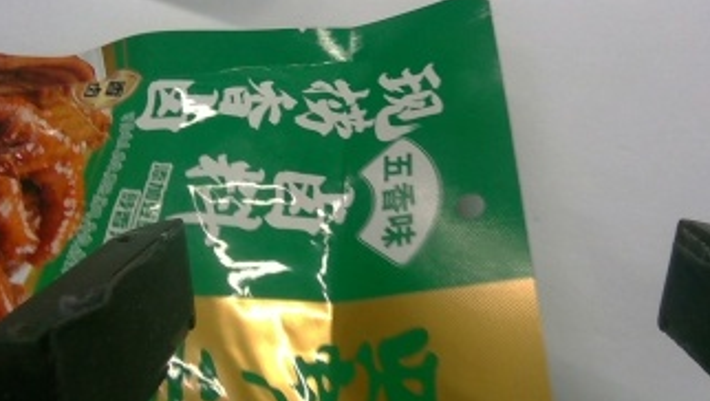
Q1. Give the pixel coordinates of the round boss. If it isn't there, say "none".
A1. none

Q2. Distance, the surface at x=644, y=164 to the snack pouch at x=336, y=274, in cm? If it isn't there, say "none".
A2. about 11.2 cm

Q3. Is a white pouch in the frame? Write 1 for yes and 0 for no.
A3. 0

